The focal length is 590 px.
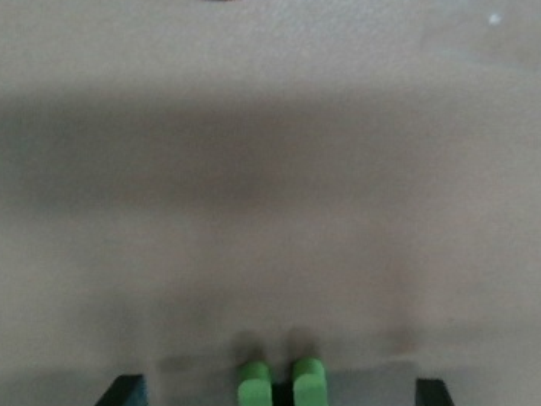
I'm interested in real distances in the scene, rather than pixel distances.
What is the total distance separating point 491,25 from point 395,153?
0.038m

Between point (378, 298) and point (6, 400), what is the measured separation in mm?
102

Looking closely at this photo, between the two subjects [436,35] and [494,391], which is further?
[494,391]

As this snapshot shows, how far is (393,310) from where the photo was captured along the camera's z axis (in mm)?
155

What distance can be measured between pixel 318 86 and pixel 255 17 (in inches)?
0.85

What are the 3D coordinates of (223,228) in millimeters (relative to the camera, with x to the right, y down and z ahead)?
(-11, 6, 150)

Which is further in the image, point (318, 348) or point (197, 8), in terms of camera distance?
point (318, 348)

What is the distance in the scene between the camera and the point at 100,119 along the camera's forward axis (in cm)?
14.4

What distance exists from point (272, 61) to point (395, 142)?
36 mm

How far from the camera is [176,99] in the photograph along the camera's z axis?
0.142 metres

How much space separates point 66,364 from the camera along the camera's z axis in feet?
0.529

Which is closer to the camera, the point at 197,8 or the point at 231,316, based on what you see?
the point at 197,8

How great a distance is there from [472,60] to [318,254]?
61 millimetres

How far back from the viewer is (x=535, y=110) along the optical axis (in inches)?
5.51

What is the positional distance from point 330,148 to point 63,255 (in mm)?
72

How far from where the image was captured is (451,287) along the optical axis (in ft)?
0.501

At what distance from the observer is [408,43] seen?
0.449 feet

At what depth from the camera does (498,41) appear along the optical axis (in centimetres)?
13.6

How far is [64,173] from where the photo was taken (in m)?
0.148

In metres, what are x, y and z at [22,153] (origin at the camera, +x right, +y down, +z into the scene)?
(-0.059, -0.012, 0.147)

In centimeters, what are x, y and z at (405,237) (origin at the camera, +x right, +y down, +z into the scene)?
(3.5, 0.9, 14.9)
